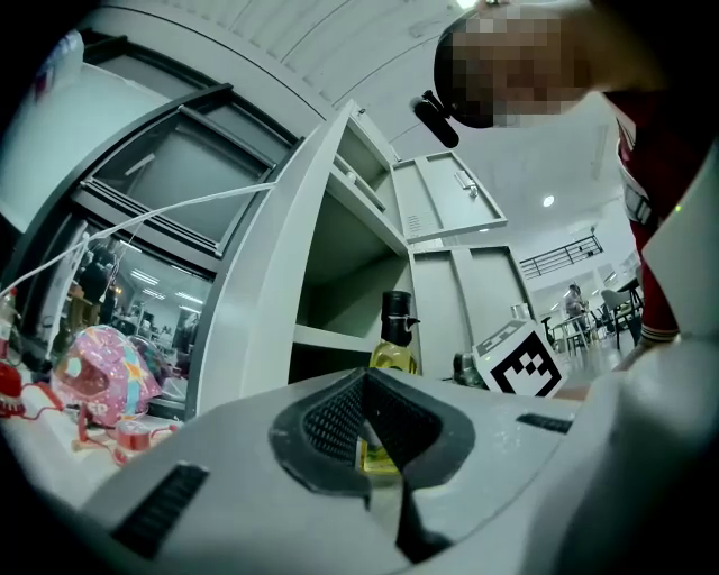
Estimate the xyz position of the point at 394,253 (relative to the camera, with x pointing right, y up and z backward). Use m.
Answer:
(0.088, 0.088, -0.435)

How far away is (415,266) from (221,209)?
1112 mm

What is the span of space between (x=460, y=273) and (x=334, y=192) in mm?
298

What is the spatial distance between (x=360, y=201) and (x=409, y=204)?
10.81 inches

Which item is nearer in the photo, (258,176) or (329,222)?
(329,222)

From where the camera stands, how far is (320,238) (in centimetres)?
37.6

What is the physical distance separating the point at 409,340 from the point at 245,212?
102.5 cm

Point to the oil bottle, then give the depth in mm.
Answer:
(394,336), 176 mm

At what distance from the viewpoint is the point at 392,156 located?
722mm

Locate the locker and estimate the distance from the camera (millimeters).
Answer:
[337, 281], 553 millimeters

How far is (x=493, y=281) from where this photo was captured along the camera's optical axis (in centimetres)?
31.5

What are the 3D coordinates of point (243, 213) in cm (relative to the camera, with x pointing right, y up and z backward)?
(-63.9, 39.4, -76.7)

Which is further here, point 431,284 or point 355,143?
point 355,143

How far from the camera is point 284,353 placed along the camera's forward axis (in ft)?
0.345

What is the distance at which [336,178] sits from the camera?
9.19 inches

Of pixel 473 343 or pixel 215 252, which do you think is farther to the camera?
pixel 215 252

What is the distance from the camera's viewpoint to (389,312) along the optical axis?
0.184 m

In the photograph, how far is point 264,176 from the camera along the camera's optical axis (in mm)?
938

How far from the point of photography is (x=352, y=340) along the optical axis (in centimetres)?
23.9
